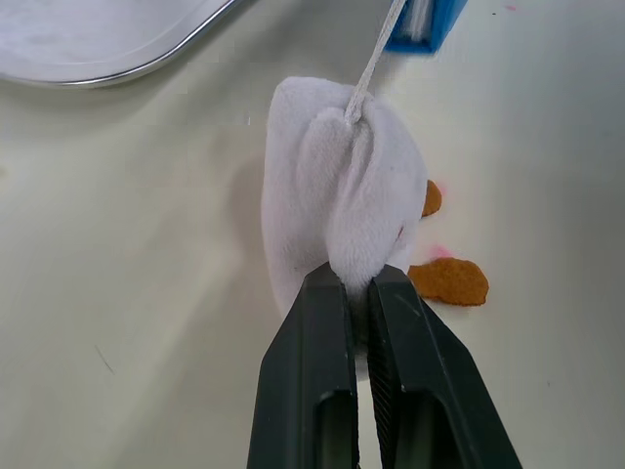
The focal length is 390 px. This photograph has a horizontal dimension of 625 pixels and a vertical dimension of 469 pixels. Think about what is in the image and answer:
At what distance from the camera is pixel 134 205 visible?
5.95 inches

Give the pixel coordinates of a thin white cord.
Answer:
(376, 57)

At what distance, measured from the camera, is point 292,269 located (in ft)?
0.32

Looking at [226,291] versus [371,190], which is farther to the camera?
[226,291]

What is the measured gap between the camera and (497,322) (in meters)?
0.14

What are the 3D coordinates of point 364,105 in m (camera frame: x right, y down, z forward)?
(0.012, -0.031, 0.092)

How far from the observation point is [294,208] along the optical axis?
0.309ft

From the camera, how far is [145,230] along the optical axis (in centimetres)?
14.6

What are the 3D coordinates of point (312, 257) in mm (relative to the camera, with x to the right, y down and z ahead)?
(0, 5, 93)

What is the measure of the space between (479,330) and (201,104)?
0.15 meters

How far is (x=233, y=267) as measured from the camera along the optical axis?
0.14 metres

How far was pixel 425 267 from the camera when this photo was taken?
14.1 cm

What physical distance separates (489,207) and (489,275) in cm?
3.1

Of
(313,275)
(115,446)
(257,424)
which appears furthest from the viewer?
(115,446)

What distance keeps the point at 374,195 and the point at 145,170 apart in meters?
0.11

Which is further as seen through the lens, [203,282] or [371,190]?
[203,282]

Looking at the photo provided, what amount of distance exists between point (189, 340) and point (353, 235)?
0.250ft

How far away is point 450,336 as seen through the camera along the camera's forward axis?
0.220 feet
